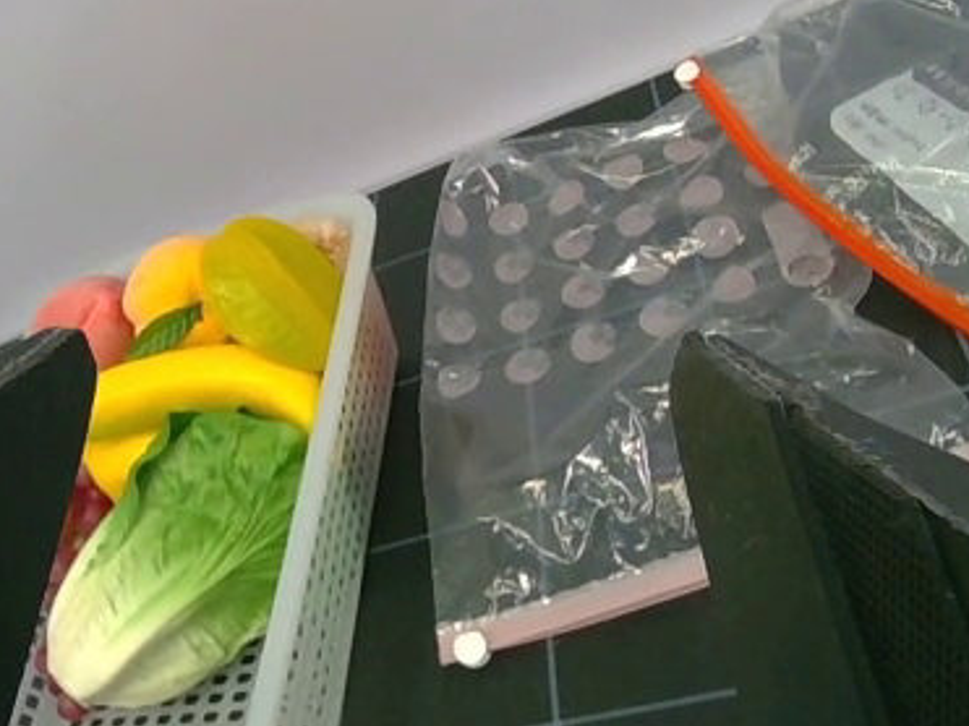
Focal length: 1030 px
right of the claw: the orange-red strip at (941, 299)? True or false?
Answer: true
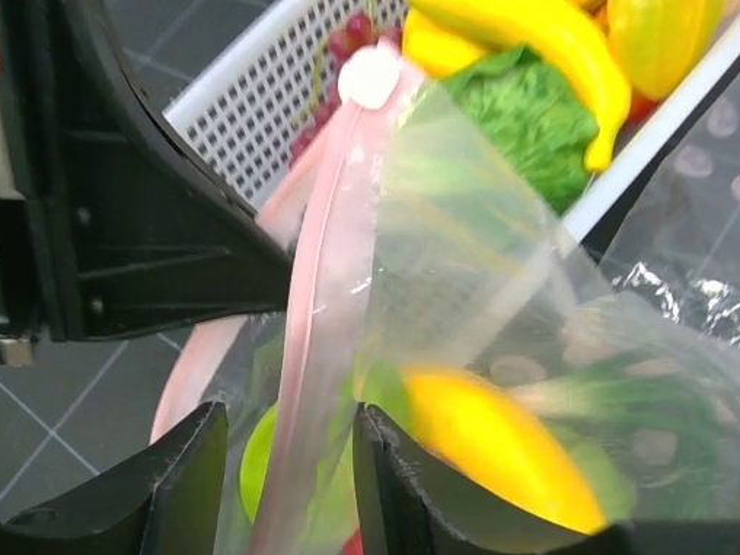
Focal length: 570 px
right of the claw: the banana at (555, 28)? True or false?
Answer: true
